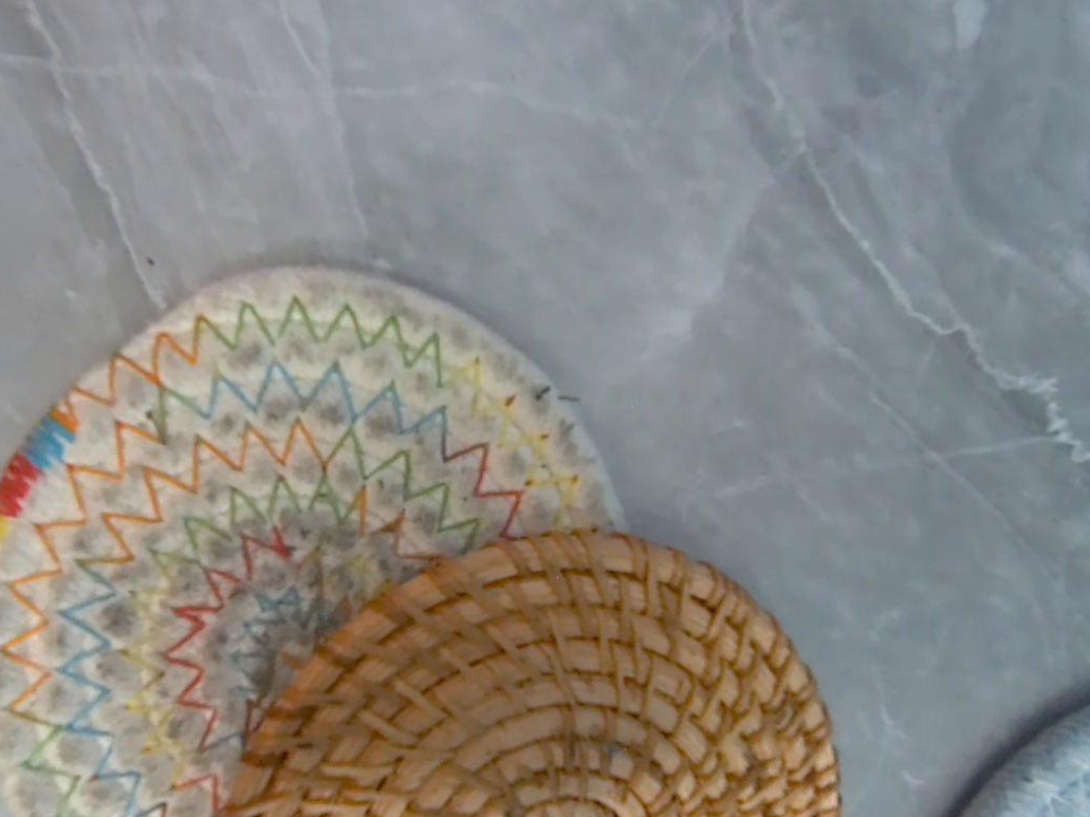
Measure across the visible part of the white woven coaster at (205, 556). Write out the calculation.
Physical span: about 10.0 cm
Opposite edges: (1, 788), (481, 324)
Span in the image = sqrt((481 - 1)^2 + (788 - 324)^2) = 668 px
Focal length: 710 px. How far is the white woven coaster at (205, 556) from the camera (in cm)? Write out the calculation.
Depth = focal length * physical span / span in the image = 710 * 10.0 / 668 = 10.6 cm
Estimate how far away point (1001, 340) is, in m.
0.131
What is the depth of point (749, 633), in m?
0.116
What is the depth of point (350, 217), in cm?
11.5
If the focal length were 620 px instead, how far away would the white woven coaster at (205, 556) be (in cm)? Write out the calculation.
Depth = focal length * physical span / span in the image = 620 * 10.0 / 668 = 9.3 cm
